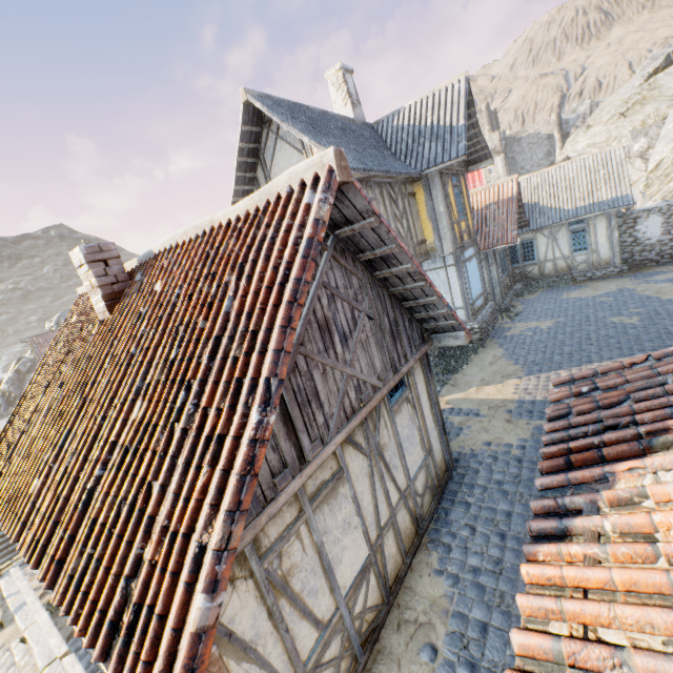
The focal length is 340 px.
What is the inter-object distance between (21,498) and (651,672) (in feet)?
20.4

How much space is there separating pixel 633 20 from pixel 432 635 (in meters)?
124

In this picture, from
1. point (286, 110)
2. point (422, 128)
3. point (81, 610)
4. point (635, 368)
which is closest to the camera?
point (81, 610)

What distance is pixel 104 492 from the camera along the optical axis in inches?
125

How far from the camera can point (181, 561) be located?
2219 millimetres

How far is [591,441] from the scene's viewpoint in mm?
2562

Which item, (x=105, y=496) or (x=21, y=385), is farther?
(x=21, y=385)

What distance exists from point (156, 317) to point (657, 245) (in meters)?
23.4

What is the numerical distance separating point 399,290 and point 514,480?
4.58 metres

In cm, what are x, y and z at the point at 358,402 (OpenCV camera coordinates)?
(28, 86, 439)

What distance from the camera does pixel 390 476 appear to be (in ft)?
17.5

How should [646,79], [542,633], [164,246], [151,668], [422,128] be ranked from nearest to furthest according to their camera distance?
[542,633]
[151,668]
[164,246]
[422,128]
[646,79]

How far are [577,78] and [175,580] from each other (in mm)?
102853

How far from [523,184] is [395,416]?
2091cm

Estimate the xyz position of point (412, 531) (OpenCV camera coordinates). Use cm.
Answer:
(130, 334, 576)

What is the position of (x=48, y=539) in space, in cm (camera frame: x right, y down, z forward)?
(-299, 211, 350)

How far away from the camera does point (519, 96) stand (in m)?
78.6

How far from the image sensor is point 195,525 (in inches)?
90.7

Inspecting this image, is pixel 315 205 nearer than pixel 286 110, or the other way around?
pixel 315 205

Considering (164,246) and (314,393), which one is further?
(164,246)

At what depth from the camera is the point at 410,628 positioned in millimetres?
4645

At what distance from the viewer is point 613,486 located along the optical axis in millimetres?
2172

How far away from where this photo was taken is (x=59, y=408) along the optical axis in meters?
5.16
